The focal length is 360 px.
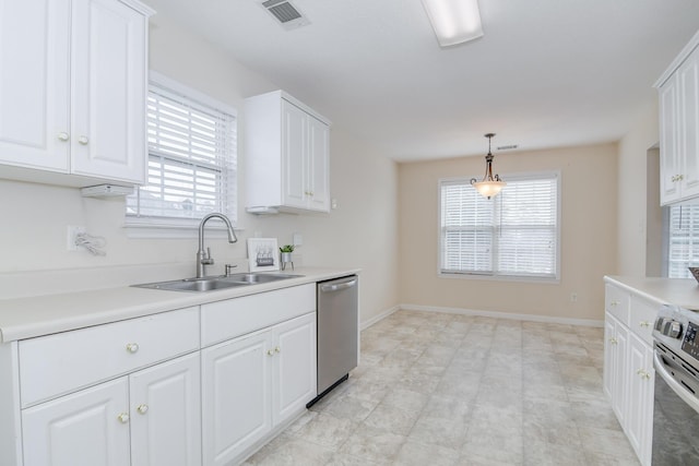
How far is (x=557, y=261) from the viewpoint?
4.93 metres

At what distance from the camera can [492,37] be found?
7.36ft

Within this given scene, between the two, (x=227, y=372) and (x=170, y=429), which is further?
(x=227, y=372)

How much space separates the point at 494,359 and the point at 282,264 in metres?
2.18

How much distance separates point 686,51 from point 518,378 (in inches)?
95.3

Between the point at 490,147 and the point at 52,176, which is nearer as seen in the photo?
the point at 52,176

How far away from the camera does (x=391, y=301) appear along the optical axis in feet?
18.1

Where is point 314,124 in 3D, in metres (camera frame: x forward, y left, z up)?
(2.88, 0.28, 0.86)

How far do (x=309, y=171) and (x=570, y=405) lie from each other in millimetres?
2486

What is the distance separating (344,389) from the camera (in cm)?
273

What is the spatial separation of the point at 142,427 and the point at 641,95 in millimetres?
4160

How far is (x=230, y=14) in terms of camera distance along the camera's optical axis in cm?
208

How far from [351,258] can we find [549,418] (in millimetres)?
2535

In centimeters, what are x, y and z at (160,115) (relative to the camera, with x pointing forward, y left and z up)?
(212, 110, 69)

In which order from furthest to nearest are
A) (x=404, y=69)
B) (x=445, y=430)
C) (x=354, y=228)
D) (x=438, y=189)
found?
(x=438, y=189), (x=354, y=228), (x=404, y=69), (x=445, y=430)

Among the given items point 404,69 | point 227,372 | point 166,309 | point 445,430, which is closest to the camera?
point 166,309

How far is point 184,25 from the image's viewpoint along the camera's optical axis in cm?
218

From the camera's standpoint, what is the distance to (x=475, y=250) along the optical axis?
5.43 metres

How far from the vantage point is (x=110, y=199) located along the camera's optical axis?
1.83 m

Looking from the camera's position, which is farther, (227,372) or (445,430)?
(445,430)

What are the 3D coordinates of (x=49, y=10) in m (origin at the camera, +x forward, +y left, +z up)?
(1.35, 1.11, 0.83)

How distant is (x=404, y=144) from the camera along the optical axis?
15.6 feet

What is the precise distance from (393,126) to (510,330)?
287cm
